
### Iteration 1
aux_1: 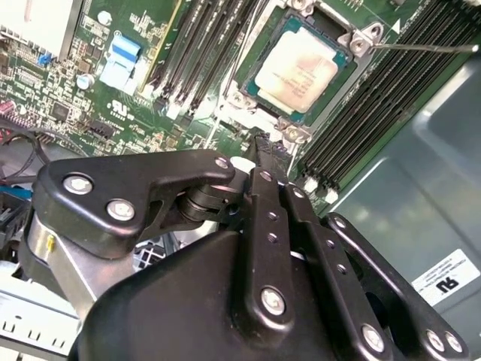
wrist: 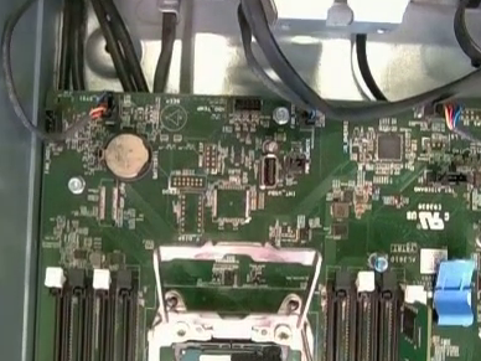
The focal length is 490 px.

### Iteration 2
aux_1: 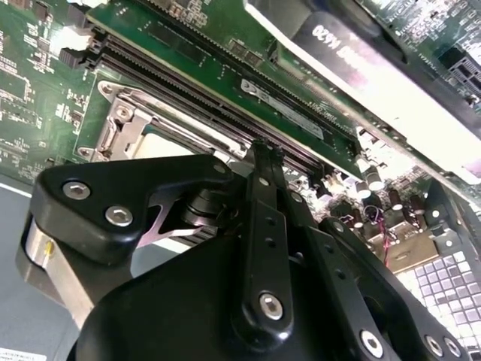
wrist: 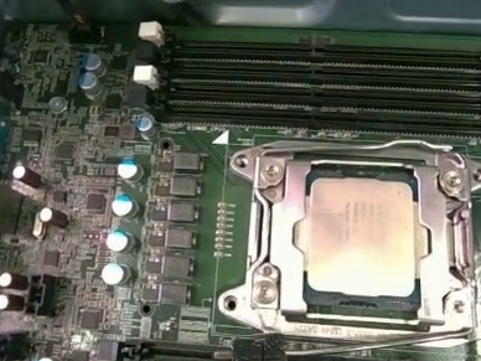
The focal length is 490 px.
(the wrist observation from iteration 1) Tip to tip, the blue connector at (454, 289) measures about 3 centimeters.
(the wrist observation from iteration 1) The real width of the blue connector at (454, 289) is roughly 2 centimeters.
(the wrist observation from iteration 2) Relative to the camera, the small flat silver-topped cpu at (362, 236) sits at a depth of 18 centimeters.
